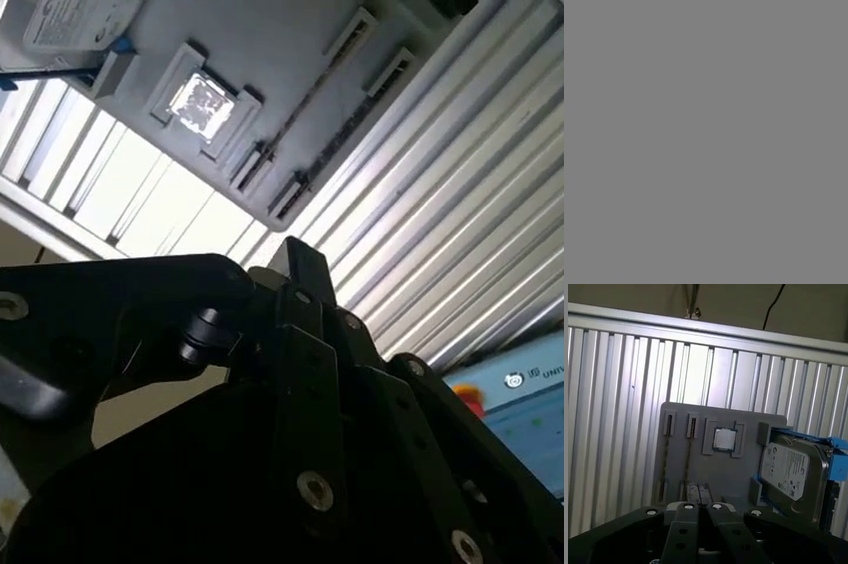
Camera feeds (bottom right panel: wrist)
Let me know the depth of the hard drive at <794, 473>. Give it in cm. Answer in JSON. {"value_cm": 28.0}
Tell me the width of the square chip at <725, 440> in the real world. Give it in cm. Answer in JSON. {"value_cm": 3.2}
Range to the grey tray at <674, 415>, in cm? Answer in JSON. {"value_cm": 34.3}
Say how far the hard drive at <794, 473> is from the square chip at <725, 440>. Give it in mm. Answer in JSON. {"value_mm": 112}
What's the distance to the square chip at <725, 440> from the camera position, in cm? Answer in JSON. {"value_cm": 36.0}
